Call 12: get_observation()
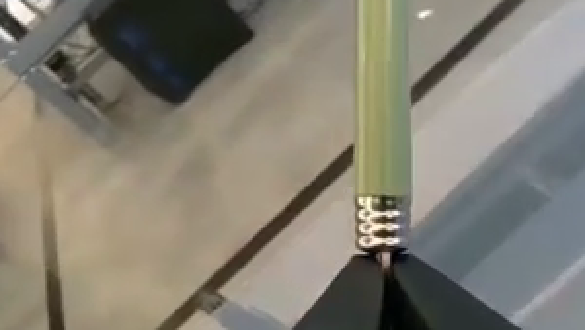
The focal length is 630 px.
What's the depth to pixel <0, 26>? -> 2.74 m
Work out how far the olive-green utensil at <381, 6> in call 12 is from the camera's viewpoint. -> 0.10 m
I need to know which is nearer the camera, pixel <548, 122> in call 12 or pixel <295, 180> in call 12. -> Pixel <548, 122> in call 12
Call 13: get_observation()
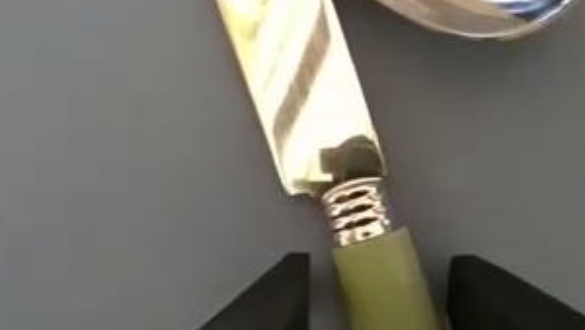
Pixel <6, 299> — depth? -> 0.10 m
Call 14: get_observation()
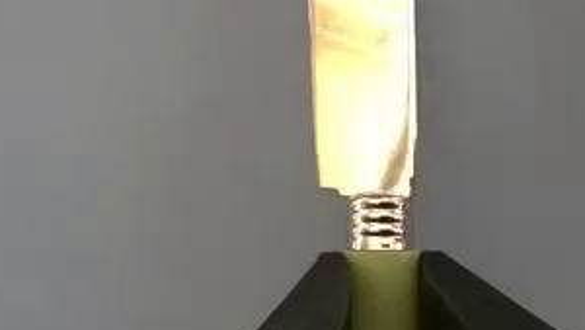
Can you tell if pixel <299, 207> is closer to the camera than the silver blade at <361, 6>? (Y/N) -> N
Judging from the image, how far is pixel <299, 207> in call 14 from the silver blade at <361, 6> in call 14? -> 0.05 m
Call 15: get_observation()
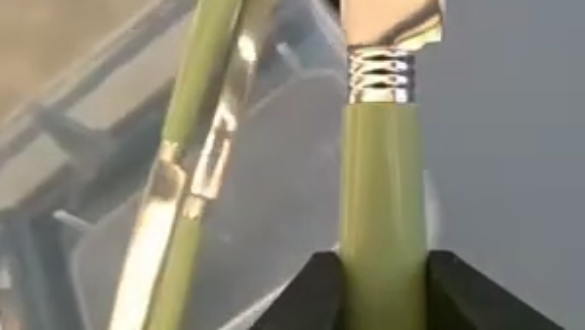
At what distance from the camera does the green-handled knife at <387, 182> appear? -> 0.10 m
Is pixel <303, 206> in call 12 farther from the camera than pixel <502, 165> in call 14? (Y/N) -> Y
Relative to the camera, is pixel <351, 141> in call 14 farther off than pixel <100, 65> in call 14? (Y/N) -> N
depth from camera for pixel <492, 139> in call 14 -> 0.13 m
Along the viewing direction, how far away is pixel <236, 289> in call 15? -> 0.29 m
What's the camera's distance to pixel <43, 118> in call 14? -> 0.15 m
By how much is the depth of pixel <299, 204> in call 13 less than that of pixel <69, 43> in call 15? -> 1.81 m
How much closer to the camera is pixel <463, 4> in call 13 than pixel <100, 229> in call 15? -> 0.26 m
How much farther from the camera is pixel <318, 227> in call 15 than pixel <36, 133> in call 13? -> 0.18 m
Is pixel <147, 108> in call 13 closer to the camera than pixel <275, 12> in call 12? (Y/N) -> Y
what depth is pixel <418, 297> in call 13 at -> 0.09 m
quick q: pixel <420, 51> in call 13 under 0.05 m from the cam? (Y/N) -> N
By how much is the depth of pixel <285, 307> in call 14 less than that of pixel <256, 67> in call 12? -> 2.33 m
